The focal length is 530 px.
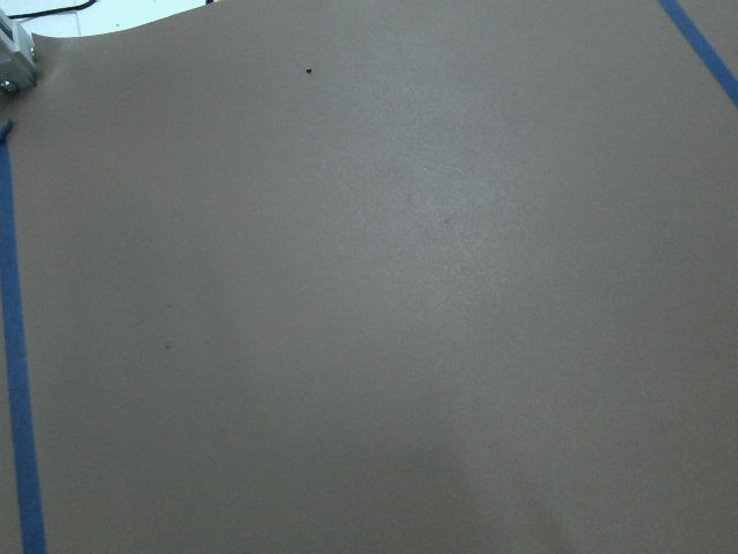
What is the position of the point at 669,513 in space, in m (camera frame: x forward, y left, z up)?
(0.218, -0.123, -0.098)

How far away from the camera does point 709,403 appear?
0.233 meters

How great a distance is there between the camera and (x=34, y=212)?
0.293 metres

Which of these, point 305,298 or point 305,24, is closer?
point 305,298

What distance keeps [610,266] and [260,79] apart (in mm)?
222

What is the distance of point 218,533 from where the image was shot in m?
0.227

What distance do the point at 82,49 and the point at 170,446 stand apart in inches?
10.01

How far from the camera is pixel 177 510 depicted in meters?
0.232

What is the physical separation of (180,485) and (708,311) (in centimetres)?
25.3

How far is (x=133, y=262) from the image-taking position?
27.8 cm

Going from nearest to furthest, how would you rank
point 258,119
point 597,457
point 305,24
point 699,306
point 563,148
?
point 597,457 → point 699,306 → point 563,148 → point 258,119 → point 305,24

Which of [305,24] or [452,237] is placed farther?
[305,24]

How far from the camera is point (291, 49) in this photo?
32.4cm

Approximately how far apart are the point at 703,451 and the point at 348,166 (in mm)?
214

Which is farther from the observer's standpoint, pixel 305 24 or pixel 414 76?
pixel 305 24

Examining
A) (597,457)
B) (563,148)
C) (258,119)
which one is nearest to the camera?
(597,457)

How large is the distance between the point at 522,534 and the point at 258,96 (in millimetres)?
264

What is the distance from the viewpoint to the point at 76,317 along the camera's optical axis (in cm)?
26.8

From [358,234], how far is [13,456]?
192mm

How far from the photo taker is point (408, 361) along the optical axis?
249mm

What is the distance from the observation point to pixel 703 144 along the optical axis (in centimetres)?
28.0

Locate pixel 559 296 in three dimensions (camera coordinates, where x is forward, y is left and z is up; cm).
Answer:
(25.6, -9.1, -1.0)

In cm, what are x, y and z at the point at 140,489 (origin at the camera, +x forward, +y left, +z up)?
(23.6, 10.2, -9.5)
